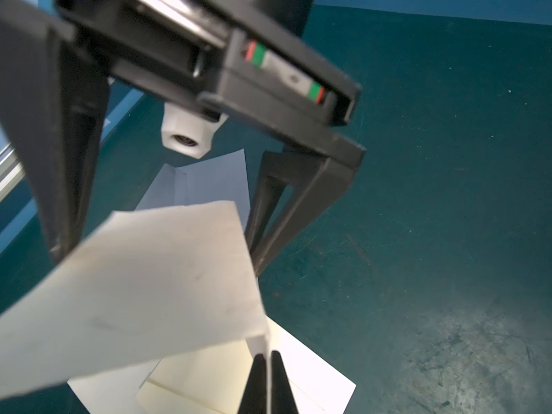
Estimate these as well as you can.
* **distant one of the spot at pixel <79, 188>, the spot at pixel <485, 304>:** the spot at pixel <485, 304>
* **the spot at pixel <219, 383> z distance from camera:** 218 millimeters
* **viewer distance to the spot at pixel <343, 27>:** 415 millimeters
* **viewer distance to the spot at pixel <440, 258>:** 234 millimeters
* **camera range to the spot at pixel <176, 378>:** 226 millimeters
